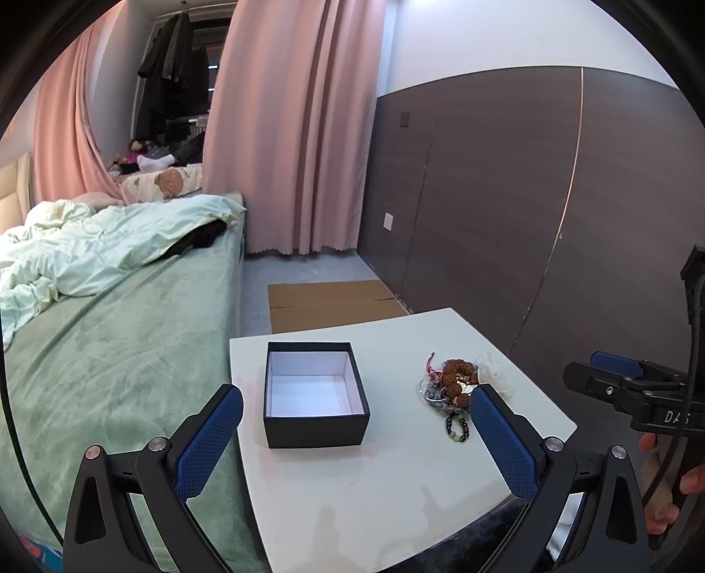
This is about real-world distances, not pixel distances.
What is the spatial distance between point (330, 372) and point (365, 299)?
41.84 inches

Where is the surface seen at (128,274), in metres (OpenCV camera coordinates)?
(-0.561, -0.078, 0.495)

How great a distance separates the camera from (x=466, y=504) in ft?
0.67

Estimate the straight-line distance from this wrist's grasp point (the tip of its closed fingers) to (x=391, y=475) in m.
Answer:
0.18

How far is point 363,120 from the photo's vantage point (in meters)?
1.39

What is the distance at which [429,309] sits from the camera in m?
1.18

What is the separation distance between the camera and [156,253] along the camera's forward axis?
22.25 inches

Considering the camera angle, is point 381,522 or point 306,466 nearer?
point 381,522

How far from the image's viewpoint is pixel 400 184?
129.9 cm

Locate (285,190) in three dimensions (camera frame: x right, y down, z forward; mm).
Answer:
(-406, -682, 1463)

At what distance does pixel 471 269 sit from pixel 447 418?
728 millimetres

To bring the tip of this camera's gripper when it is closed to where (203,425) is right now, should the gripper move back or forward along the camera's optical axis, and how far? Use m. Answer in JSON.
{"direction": "back", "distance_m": 0.057}

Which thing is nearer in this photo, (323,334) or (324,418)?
(324,418)

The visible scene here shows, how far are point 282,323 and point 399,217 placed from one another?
788 millimetres

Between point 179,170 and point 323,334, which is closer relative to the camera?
point 323,334

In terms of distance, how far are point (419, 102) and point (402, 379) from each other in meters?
1.31

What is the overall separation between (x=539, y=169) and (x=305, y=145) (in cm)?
125.5

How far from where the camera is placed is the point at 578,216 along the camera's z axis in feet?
1.61

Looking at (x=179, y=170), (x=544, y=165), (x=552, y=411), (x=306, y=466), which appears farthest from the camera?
(x=179, y=170)

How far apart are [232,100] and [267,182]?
1.898 ft

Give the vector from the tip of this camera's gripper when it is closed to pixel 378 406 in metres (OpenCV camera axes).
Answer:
(0.030, 0.088, 0.189)

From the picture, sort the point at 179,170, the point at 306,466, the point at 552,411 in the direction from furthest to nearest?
1. the point at 179,170
2. the point at 552,411
3. the point at 306,466

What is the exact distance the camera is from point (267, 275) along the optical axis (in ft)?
4.93

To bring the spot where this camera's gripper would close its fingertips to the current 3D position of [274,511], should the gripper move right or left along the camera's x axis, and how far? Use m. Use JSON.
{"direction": "left", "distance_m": 0.072}

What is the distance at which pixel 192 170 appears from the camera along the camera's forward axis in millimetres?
1295

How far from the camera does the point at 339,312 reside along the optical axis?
50.02 inches

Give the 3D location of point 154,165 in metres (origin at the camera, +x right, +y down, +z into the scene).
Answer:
(-1.305, -0.916, 1.231)
